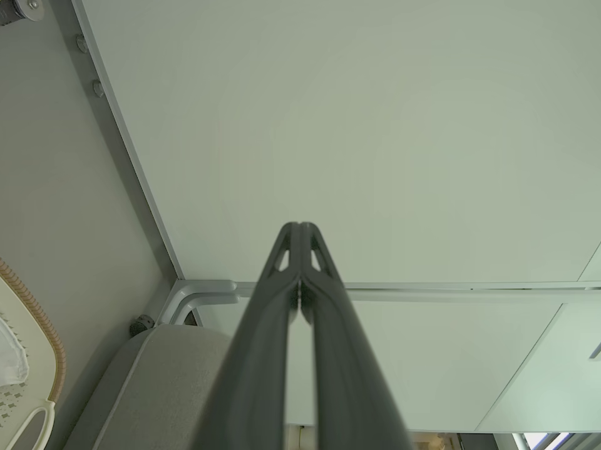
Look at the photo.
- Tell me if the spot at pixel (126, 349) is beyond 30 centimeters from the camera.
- Yes
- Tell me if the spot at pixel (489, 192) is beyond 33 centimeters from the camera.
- Yes
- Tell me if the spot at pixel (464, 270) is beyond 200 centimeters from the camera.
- No
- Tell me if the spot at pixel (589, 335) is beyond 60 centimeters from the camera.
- Yes
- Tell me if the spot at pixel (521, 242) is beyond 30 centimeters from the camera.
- Yes
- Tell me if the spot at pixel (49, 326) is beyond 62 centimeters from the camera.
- No
